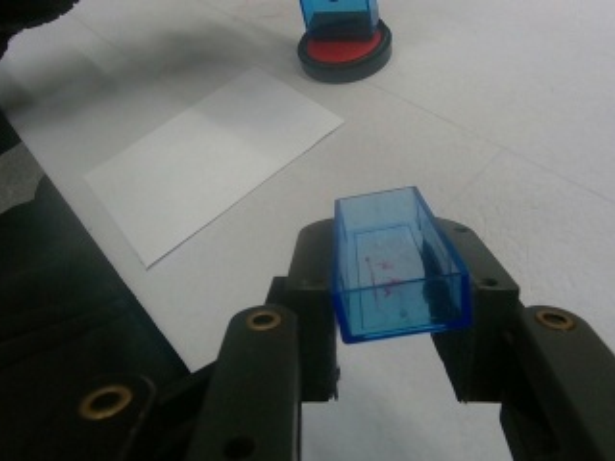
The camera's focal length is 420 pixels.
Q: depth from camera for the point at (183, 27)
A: 38.7 cm
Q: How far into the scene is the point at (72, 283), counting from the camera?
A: 24.8 cm
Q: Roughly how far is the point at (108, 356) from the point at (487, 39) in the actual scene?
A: 31.1 cm
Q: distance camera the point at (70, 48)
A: 40.4 cm
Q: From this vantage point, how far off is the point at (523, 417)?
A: 6.6 cm
